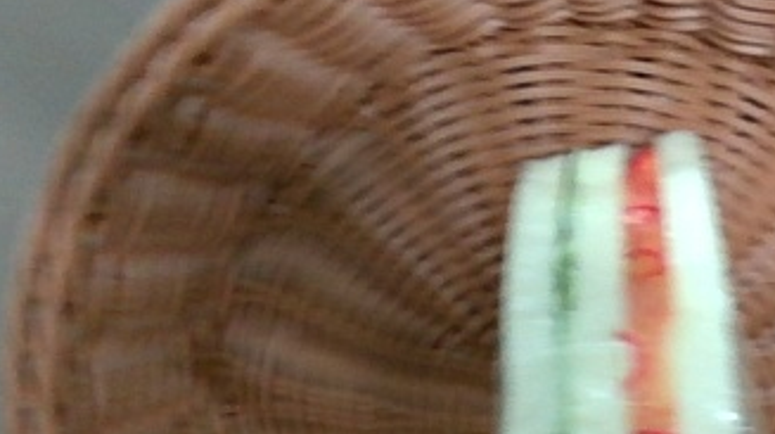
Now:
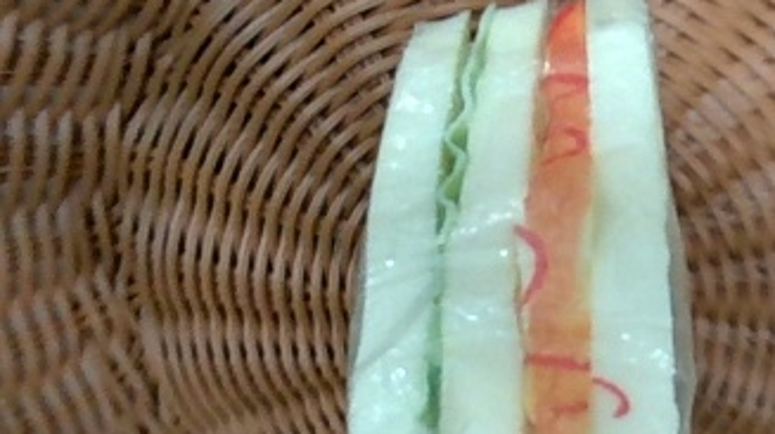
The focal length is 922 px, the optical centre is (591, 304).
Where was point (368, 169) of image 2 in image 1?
[457, 303]
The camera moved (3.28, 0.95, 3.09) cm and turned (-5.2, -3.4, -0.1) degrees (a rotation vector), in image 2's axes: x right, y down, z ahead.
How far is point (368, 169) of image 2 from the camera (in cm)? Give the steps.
Match in image 1: (457, 303)
Lens distortion: small
Corrected for the turn = (457, 303) rotated by (5.2, 3.4, 0.1) degrees = (512, 219)
Shift in x = 512 − 368 = 144 px
Pixels from centre = 512 − 591 = -79 px
Depth = (focal length × move right − pixels from centre × move ahead) / shift = (922 × 3.28 − (-79) × 3.09) / 144 = (3024.16 − (-244.11)) / 144 = 3268.27 / 144 = 22.7 cm
